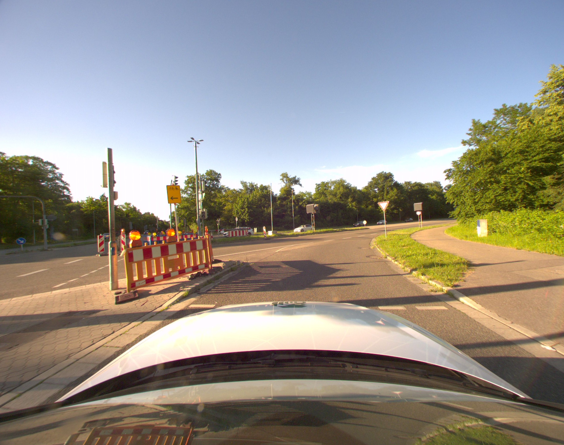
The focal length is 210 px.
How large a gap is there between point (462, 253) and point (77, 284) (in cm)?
1281

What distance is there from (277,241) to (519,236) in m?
14.2

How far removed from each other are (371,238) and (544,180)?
12.6 metres

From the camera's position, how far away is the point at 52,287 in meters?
5.83

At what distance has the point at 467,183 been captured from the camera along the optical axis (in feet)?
60.9

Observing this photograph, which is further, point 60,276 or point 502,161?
point 502,161

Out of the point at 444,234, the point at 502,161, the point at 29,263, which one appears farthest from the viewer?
the point at 502,161

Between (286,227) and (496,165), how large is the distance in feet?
134

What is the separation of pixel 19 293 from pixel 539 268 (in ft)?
43.8

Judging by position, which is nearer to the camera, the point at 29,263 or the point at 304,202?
the point at 29,263

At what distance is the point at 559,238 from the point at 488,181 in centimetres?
1255

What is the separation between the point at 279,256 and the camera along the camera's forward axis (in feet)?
32.2

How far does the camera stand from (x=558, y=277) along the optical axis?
468 centimetres

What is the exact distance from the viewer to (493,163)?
17985mm

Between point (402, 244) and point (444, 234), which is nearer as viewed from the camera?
point (402, 244)

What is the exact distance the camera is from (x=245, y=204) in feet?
162

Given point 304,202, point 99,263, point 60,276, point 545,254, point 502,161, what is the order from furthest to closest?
point 304,202
point 502,161
point 99,263
point 60,276
point 545,254

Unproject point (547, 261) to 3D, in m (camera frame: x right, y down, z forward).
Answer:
(7.25, 1.11, 5.85)

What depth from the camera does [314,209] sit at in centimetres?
2849

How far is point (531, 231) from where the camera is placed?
375 inches

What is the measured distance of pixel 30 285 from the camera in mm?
6237

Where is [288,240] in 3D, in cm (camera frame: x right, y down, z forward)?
(26, 171, 1907)

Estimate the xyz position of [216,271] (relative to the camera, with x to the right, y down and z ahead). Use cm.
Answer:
(-205, 145, 620)
